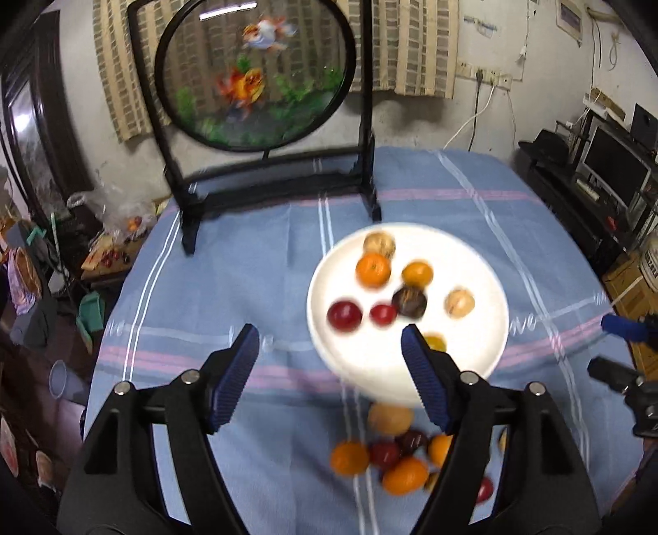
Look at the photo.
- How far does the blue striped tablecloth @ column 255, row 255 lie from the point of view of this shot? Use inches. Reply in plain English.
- The range from the camera to the blue striped tablecloth @ column 255, row 255 is 14.9 in.
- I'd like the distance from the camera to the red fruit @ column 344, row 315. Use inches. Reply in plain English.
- The red fruit @ column 344, row 315 sits 10.5 in from the camera.
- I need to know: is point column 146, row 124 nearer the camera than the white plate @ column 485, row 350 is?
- no
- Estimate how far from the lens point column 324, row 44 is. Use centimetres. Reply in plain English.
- The camera is separated from point column 324, row 44 by 25.9 cm.
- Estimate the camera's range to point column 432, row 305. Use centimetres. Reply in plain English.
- The depth of point column 432, row 305 is 30.5 cm.
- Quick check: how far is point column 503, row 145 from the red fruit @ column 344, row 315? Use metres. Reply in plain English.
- A straight line from point column 503, row 145 to the red fruit @ column 344, row 315 would be 1.323 m long.
